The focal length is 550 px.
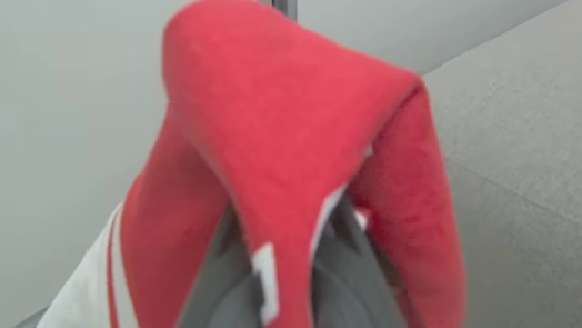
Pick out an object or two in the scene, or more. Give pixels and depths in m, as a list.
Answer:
- clothing [279,103]: 0.084 m

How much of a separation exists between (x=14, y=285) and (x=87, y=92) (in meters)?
0.24

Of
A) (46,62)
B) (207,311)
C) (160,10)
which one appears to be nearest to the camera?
(207,311)

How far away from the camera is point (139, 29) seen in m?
0.60

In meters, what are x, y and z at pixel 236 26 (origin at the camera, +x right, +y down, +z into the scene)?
(-0.009, -0.024, 0.094)

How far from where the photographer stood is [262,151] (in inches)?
3.10

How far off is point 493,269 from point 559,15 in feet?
1.33

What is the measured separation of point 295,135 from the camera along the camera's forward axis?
8.2 cm

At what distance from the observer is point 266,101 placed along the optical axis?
0.08 meters

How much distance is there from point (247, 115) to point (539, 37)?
0.62m

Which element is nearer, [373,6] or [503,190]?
[503,190]

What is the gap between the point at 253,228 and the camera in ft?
0.24

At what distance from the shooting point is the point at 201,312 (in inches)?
2.74

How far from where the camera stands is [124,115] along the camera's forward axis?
25.05 inches

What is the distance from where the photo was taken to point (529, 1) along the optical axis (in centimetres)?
117.2

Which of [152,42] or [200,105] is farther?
[152,42]

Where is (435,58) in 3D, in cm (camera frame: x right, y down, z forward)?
(28.1, -20.4, 103.3)

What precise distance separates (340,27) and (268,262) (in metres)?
0.78
